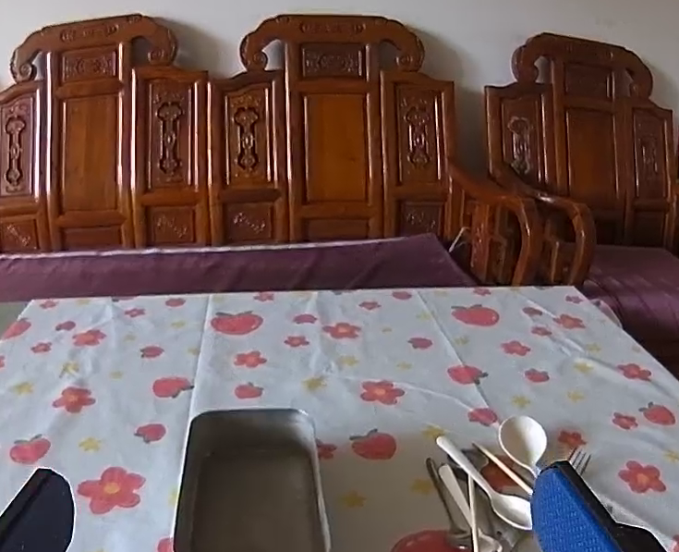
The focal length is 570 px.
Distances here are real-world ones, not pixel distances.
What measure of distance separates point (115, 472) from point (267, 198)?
1119 millimetres

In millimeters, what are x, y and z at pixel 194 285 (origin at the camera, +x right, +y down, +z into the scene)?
(-331, 20, 1271)

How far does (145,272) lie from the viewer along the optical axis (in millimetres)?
1345

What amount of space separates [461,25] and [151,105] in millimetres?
941

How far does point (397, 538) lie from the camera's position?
0.47 meters

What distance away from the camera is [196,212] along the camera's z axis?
5.087 feet

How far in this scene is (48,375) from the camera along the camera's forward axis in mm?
689

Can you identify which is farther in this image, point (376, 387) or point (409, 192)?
point (409, 192)

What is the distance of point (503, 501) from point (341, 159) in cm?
121.1

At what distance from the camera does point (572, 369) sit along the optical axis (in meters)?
0.75

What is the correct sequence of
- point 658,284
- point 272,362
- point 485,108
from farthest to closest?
point 485,108 → point 658,284 → point 272,362

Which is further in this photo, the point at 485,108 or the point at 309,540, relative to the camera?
the point at 485,108

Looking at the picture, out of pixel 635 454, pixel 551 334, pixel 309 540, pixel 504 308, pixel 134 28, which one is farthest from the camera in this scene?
pixel 134 28

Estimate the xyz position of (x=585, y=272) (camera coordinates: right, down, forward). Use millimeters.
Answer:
(517, -13, 1118)

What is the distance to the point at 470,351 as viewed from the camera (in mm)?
791

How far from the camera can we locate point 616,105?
5.334 feet

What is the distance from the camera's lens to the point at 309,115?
1.55 metres

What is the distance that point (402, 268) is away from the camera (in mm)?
1381

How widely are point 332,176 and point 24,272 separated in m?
0.88

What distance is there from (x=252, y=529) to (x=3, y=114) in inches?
60.46

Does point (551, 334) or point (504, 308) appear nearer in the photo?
point (551, 334)

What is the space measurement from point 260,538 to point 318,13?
1.46 metres

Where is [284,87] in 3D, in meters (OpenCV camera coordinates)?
(-0.147, -0.531, 1.533)
